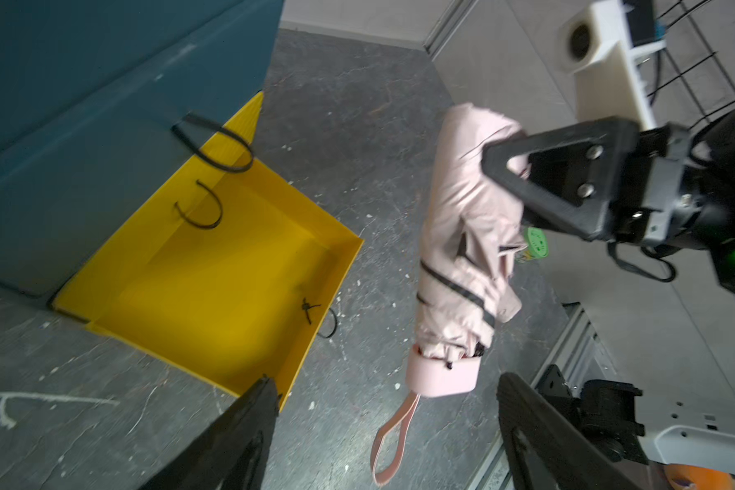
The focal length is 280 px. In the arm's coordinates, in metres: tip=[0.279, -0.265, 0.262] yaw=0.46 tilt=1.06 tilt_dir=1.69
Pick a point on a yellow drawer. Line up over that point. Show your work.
Yellow drawer: at (200, 295)
Where the gripper would land: (262, 395)
Error right in the picture ≈ -0.078 m
Error up in the picture ≈ 0.083 m
Picture right, in the arm's axes = (cos(yaw), sin(yaw)) = (cos(0.46), sin(0.46)) = (0.896, 0.444)
Picture up, in the arm's axes = (-sin(yaw), cos(yaw)) = (-0.444, 0.896)
Move = error right × picture right + error up × picture up = -0.078 × (0.896, 0.444) + 0.083 × (-0.444, 0.896) = (-0.107, 0.040) m
New position = tip + move = (0.279, -0.265) + (-0.107, 0.040) = (0.172, -0.225) m
Length of the move = √((-0.107)² + 0.040²) = 0.114 m
Lined up to begin with (within 0.02 m)? 0.114 ≥ 0.02, so no
